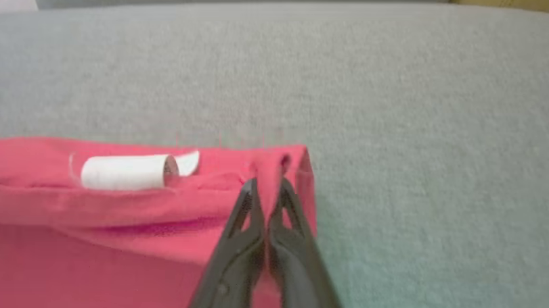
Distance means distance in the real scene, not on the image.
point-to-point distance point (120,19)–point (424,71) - 241 mm.
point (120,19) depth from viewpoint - 274 mm.
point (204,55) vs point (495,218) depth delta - 70 mm.
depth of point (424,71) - 227 mm.
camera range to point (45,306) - 145 mm.
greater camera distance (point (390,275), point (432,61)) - Point (432,61).
